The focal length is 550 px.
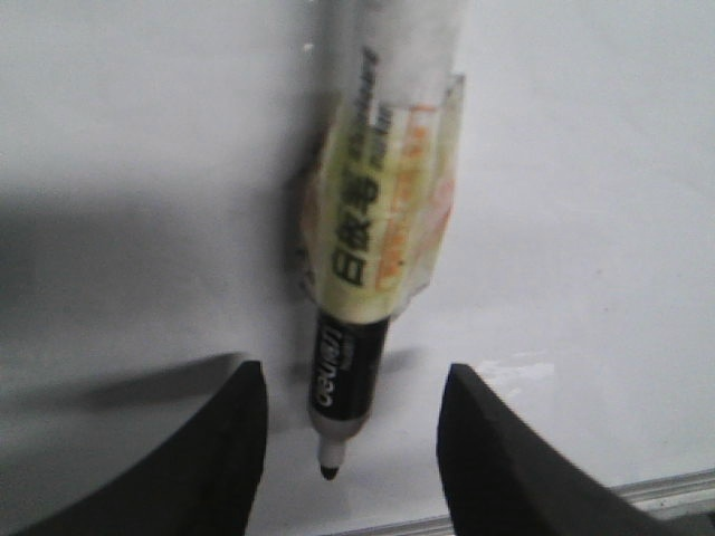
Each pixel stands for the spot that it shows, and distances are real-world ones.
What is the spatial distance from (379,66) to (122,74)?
0.138 ft

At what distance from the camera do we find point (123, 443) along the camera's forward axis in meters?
0.134

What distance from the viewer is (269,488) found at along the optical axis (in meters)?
0.154

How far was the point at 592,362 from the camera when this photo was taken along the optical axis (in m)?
0.151

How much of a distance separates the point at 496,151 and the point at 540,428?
0.301ft

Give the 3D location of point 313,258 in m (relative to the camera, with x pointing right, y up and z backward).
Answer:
(-0.009, -0.003, -0.107)

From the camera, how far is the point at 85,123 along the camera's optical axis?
3.70 inches

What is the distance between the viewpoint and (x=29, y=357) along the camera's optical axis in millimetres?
117

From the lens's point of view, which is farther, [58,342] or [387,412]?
[387,412]

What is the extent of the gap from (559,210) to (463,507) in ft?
0.211

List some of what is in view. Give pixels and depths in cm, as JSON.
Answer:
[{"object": "black-tipped marker", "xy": [348, 379], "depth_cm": 11.2}, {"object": "whiteboard", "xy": [581, 200], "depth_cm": 12.1}]

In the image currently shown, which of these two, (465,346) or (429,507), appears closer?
(465,346)

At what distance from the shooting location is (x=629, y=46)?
0.342ft

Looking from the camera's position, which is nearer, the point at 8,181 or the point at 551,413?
the point at 8,181

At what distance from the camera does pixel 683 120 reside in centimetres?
11.5

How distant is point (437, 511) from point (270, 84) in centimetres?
14.3

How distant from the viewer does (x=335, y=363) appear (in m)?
0.111

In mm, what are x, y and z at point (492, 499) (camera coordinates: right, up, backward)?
(20, -38, -82)
